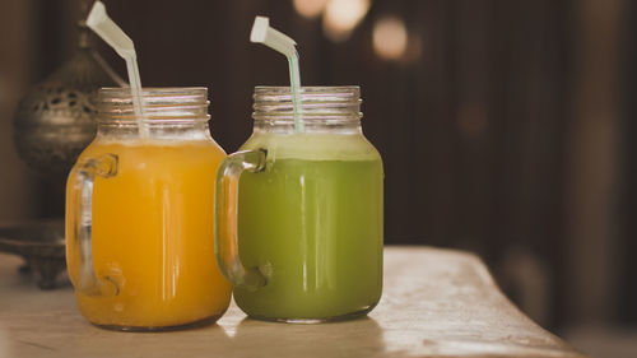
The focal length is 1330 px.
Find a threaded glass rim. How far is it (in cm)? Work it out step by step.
Location: (154, 105)
Edge pixels: (97, 105), (209, 103)
Span in pixels = √((209 − 97)² + (105 − 103)²) = 112 px
Real span ≈ 6.3 cm
Distance = focal length × real span ÷ span in pixels = 1330 × 6.3 ÷ 112 = 74.8 cm
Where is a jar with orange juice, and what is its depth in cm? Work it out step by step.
Location: (145, 213)
Edge pixels: (143, 330), (150, 88)
Span in pixels = √((150 − 143)² + (330 − 88)²) = 242 px
Real span ≈ 13.5 cm
Distance = focal length × real span ÷ span in pixels = 1330 × 13.5 ÷ 242 = 74.2 cm
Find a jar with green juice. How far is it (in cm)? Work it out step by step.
Location: (302, 209)
Edge pixels: (300, 321), (305, 87)
Span in pixels = √((305 − 300)² + (321 − 87)²) = 234 px
Real span ≈ 13.4 cm
Distance = focal length × real span ÷ span in pixels = 1330 × 13.4 ÷ 234 = 76.2 cm
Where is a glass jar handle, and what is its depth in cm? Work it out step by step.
Location: (232, 219)
Edge pixels: (233, 284), (235, 153)
Span in pixels = √((235 − 233)² + (284 − 153)²) = 131 px
Real span ≈ 7.3 cm
Distance = focal length × real span ÷ span in pixels = 1330 × 7.3 ÷ 131 = 74.1 cm
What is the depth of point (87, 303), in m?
0.757
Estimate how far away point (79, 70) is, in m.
0.935
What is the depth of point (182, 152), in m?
0.751
